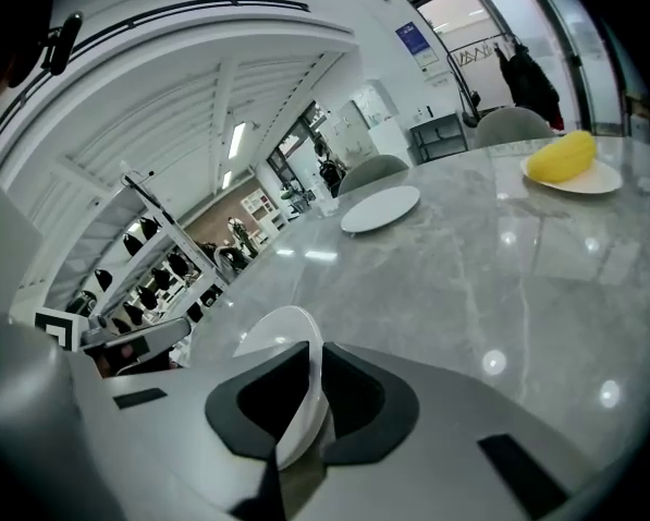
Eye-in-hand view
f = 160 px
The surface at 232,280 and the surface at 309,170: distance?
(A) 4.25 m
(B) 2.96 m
(A)
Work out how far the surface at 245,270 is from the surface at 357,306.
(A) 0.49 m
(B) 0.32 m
(A)
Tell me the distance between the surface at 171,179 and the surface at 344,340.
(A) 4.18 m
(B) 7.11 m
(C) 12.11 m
(A)
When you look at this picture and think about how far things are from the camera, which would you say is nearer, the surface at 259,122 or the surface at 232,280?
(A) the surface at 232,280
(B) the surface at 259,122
(A)
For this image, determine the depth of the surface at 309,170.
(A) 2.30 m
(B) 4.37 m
(B)
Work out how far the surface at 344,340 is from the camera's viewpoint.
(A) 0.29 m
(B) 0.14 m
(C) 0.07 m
(B)
